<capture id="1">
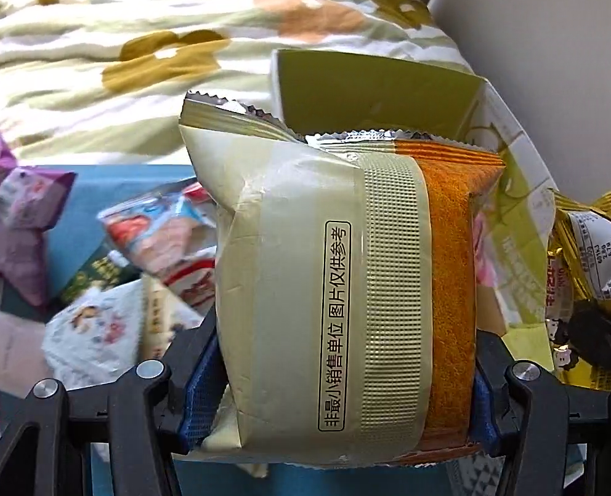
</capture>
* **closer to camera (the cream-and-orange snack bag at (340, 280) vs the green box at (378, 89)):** the cream-and-orange snack bag
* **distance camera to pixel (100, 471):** 0.23 meters
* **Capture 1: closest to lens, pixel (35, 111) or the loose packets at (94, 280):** the loose packets at (94, 280)
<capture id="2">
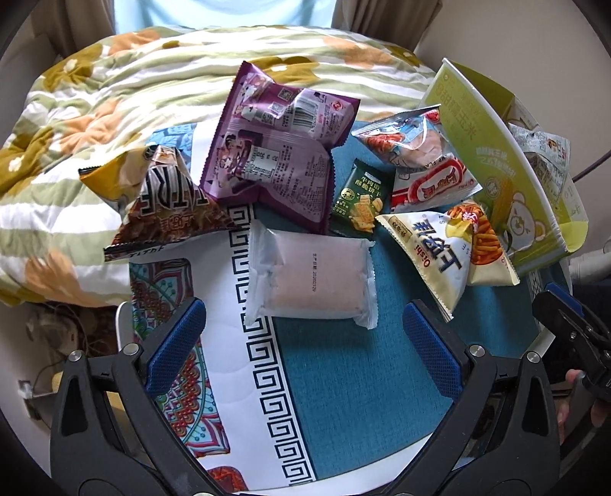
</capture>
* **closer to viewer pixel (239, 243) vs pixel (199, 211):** pixel (199, 211)
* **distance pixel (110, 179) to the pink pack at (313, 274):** 0.18 meters
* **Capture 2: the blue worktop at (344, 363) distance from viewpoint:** 0.18 meters
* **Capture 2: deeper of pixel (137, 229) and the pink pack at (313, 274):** the pink pack at (313, 274)
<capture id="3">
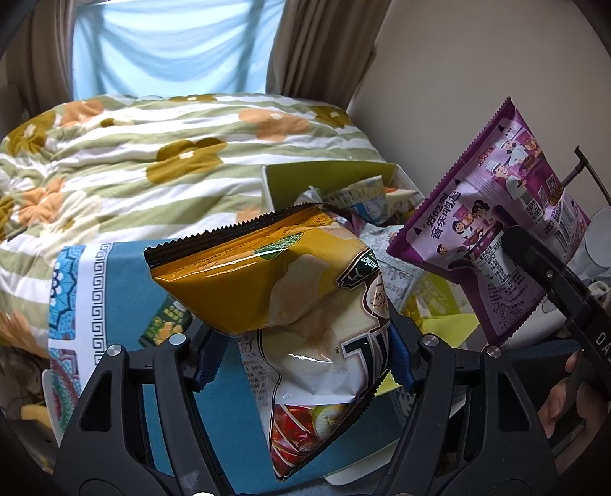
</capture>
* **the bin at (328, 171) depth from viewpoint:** 0.36 meters
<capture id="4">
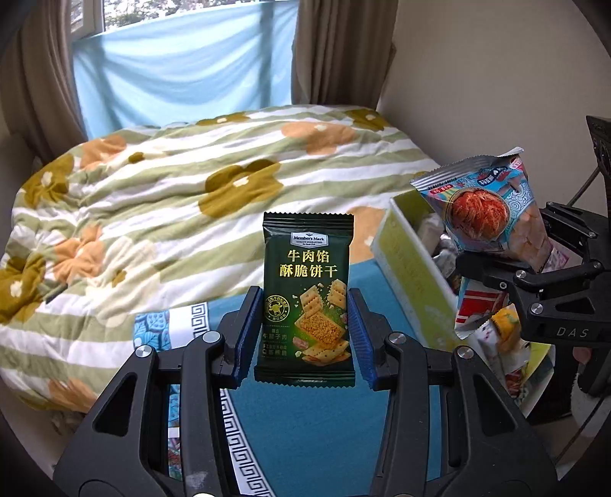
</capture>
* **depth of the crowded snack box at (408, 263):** 0.29 meters
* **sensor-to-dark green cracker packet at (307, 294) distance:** 0.12 meters
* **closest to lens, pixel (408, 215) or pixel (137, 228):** pixel (408, 215)
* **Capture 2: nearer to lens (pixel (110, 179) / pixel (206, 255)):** pixel (110, 179)
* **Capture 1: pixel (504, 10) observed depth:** 0.85 meters
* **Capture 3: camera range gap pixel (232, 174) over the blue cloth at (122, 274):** 0.39 meters
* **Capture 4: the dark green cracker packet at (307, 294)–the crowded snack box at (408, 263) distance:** 0.21 meters
